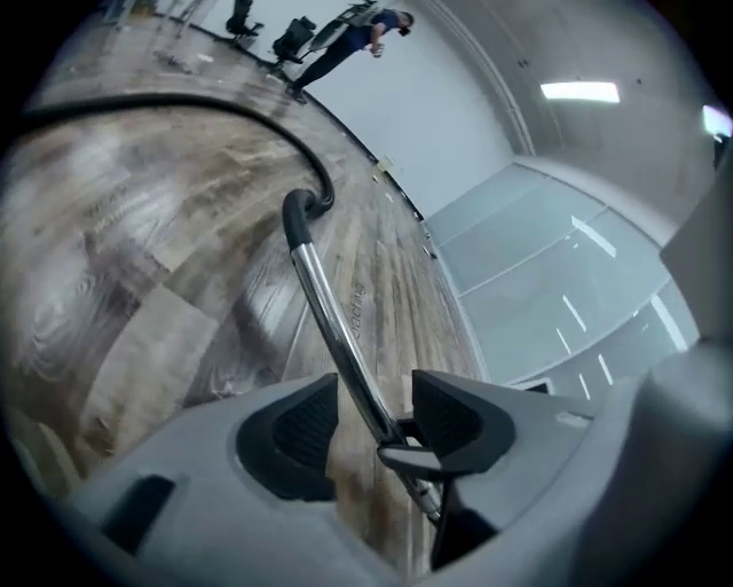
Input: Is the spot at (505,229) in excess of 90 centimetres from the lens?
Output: Yes.
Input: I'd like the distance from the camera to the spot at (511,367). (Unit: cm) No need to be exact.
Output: Approximately 123 centimetres.
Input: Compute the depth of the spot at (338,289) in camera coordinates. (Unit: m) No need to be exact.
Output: Approximately 0.39 metres.
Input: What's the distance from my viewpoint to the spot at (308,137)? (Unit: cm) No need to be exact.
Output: Approximately 81 centimetres.
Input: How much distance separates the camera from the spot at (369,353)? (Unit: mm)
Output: Approximately 370 millimetres.
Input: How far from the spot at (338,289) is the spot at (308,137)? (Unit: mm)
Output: Approximately 1066 millimetres.
